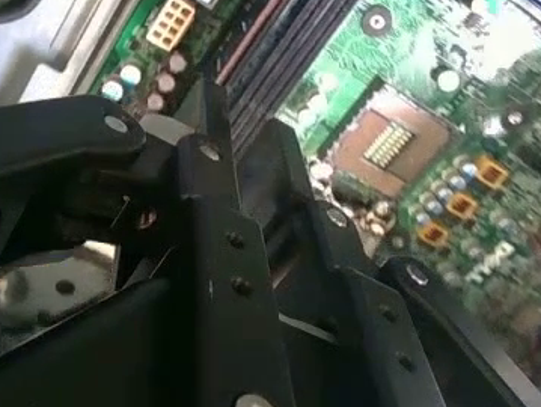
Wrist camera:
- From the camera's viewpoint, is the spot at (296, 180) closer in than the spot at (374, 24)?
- yes
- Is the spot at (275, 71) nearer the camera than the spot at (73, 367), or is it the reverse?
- the spot at (73, 367)
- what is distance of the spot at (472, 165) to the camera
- 0.259 m
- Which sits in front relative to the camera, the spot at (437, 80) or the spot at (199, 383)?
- the spot at (199, 383)
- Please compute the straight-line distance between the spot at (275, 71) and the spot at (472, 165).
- 0.095 m
